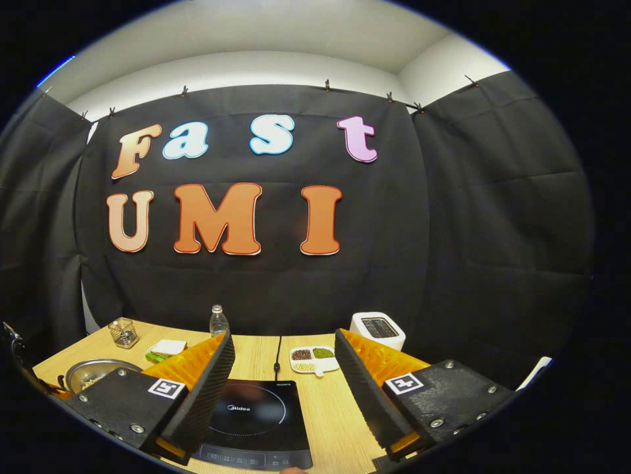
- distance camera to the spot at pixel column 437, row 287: 86.8 cm
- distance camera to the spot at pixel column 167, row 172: 69.9 cm
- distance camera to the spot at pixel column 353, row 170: 88.1 cm
